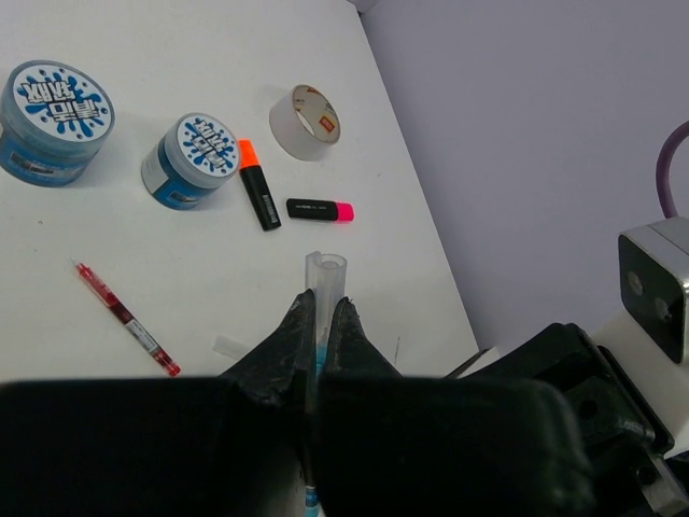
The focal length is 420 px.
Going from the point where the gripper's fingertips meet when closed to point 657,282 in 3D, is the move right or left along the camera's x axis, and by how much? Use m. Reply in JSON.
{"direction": "right", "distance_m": 0.116}

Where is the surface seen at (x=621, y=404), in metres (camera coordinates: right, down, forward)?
(0.097, 0.050, 0.146)

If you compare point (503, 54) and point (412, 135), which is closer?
point (503, 54)

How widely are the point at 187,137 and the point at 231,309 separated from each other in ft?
0.54

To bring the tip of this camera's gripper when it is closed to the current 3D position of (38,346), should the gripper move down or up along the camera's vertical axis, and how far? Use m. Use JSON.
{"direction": "down", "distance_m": 0.042}

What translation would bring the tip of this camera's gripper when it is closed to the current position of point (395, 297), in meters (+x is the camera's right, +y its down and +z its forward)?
(0.080, 0.034, 0.462)

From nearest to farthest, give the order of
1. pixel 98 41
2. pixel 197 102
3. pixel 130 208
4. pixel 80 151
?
pixel 80 151 < pixel 130 208 < pixel 98 41 < pixel 197 102

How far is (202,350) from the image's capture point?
37.7cm

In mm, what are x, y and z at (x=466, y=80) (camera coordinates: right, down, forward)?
(215, -320, 740)

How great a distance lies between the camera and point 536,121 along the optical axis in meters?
0.68

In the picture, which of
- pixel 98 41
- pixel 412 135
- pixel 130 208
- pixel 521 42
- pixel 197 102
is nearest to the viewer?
pixel 130 208

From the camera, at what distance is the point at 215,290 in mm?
406

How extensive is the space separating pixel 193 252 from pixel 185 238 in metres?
0.01

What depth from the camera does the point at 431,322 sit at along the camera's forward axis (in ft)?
2.16

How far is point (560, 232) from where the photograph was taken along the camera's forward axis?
677 mm

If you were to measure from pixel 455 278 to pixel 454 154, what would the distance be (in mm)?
229

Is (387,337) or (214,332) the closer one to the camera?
(214,332)

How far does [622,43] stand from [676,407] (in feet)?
2.10

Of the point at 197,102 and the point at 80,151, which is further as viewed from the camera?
the point at 197,102

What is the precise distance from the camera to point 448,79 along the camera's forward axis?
75.9cm

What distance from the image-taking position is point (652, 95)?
1.906ft

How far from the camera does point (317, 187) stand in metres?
0.56

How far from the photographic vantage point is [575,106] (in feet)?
2.10

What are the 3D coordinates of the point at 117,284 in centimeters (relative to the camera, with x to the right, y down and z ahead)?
(-18.5, 1.8, 34.2)

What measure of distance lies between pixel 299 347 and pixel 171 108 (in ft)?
1.36

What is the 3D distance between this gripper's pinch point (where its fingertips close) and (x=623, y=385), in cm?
12.1

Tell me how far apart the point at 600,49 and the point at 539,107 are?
10.7 centimetres
